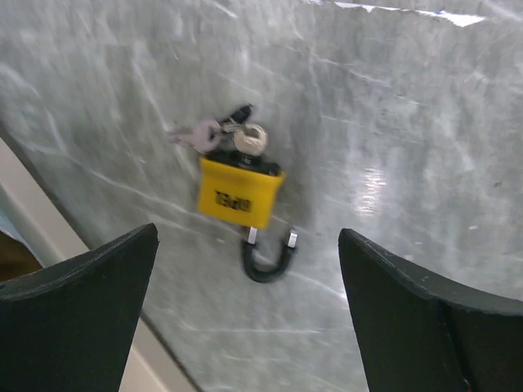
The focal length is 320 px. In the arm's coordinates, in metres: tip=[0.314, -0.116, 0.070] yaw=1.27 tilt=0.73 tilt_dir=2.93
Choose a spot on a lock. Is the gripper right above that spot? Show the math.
Lock: at (240, 196)
Where the gripper would land: (256, 218)
Error right in the image ≈ -0.009 m
Error up in the image ≈ 0.013 m
Image right, in the arm's axes = (cos(yaw), sin(yaw)) = (cos(1.27), sin(1.27)) = (0.296, 0.955)
Image up, in the arm's axes = (-sin(yaw), cos(yaw)) = (-0.955, 0.296)
Move = error right × image right + error up × image up = -0.009 × (0.296, 0.955) + 0.013 × (-0.955, 0.296) = (-0.015, -0.005) m
Goal = tip + move = (0.314, -0.116) + (-0.015, -0.005) = (0.299, -0.121) m
Length of the move = √((-0.015)² + (-0.005)²) = 0.016 m
Lined up (within 0.02 m)? 0.016 < 0.02, so yes
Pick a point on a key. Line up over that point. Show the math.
Key: at (248, 139)
Where the gripper would land: (256, 218)
Error right in the image ≈ -0.006 m
Error up in the image ≈ 0.045 m
Image right, in the arm's axes = (cos(yaw), sin(yaw)) = (cos(1.27), sin(1.27)) = (0.296, 0.955)
Image up, in the arm's axes = (-sin(yaw), cos(yaw)) = (-0.955, 0.296)
Move = error right × image right + error up × image up = -0.006 × (0.296, 0.955) + 0.045 × (-0.955, 0.296) = (-0.045, 0.008) m
Goal = tip + move = (0.314, -0.116) + (-0.045, 0.008) = (0.269, -0.108) m
Length of the move = √((-0.045)² + 0.008²) = 0.046 m
Already lined up (within 0.02 m)? 0.046 ≥ 0.02, so no
